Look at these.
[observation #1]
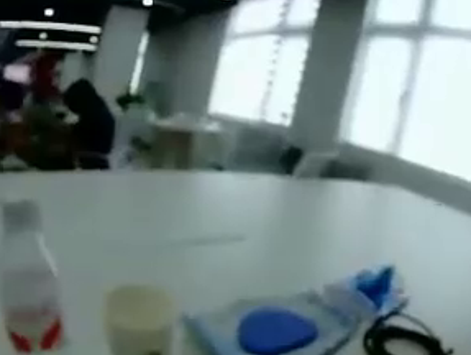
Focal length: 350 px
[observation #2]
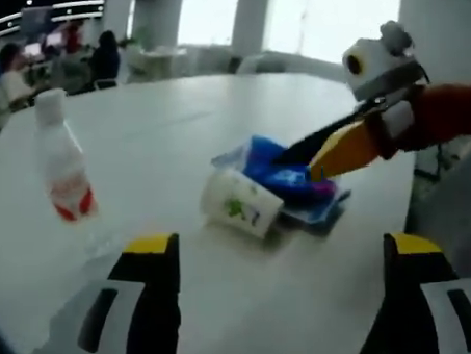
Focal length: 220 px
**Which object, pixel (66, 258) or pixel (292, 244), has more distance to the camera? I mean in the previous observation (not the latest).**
Pixel (292, 244).

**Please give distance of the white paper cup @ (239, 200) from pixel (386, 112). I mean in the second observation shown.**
6.7 in.

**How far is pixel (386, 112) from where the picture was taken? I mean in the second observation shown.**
4.7 in.

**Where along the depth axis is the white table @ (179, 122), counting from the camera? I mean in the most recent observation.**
22.3 in.

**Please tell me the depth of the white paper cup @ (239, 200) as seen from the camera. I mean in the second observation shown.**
9.5 in.

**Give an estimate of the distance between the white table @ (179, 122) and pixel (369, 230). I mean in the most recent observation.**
19.9 in.

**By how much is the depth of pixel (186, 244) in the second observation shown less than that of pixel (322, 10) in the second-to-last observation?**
120.4 in.

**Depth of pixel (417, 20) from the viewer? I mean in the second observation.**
47.8 in.

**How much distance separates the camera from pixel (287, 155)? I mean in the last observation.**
9.8 in.

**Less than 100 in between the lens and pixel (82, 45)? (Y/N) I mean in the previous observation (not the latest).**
N.

